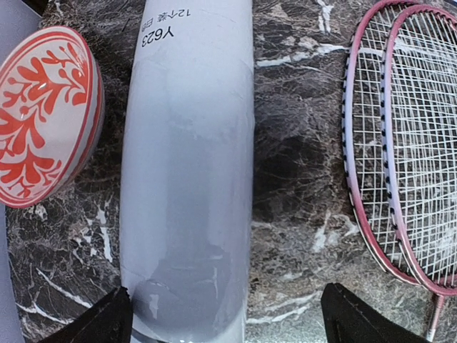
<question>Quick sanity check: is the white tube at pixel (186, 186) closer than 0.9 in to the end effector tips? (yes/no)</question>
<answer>No</answer>
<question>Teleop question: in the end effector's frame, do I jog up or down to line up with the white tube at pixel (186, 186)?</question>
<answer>Up</answer>
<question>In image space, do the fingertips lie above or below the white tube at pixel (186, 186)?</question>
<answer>Below</answer>
